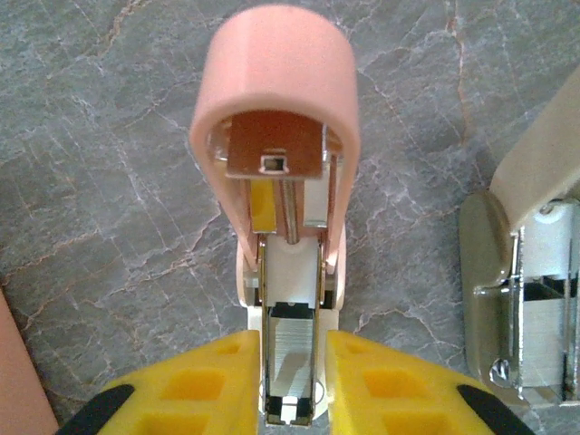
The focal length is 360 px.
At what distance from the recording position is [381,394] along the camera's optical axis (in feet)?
0.236

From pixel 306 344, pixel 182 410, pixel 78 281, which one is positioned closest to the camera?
pixel 182 410

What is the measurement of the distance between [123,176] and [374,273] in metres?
0.085

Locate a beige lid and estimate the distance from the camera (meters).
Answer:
(542, 161), 0.068 meters

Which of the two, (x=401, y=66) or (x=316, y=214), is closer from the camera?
(x=316, y=214)

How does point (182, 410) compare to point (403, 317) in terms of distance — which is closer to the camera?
point (182, 410)

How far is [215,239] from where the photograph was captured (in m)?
0.113

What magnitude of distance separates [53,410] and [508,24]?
192 mm

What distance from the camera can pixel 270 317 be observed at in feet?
0.308

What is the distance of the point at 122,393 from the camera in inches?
2.40

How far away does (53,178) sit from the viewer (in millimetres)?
114

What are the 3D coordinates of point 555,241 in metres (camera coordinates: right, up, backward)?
(0.064, -0.007, -0.086)

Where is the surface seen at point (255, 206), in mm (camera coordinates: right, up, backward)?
(-8, 2, -72)

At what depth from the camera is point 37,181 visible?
0.115m

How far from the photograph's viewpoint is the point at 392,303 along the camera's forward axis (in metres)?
0.112

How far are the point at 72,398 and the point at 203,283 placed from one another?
6.3 cm

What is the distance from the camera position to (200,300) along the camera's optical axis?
11.5 centimetres

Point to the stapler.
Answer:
[271,54]

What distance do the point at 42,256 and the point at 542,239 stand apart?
0.149 meters
